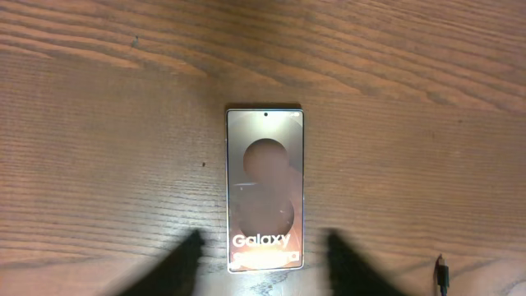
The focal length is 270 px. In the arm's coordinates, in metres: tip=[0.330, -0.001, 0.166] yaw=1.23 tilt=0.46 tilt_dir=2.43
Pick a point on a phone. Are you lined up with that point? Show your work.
Phone: pixel (265, 224)
Where the gripper would land: (233, 178)
Offset right in the picture ≈ 0.033 m
Offset up in the picture ≈ -0.047 m
Picture right, in the arm's axes = (cos(yaw), sin(yaw)) = (cos(1.23), sin(1.23)) = (0.334, 0.942)
Picture up, in the arm's axes = (-sin(yaw), cos(yaw)) = (-0.942, 0.334)
Move = offset right * picture right + offset up * picture up = 0.033 * (0.334, 0.942) + (-0.047) * (-0.942, 0.334) = (0.055, 0.015) m
Goal = tip + move = (0.330, -0.001) + (0.055, 0.015) = (0.385, 0.014) m
Length of the move = sqrt(0.055^2 + 0.015^2) = 0.057 m
Lined up (within 0.02 m)? 0.057 >= 0.02, so no
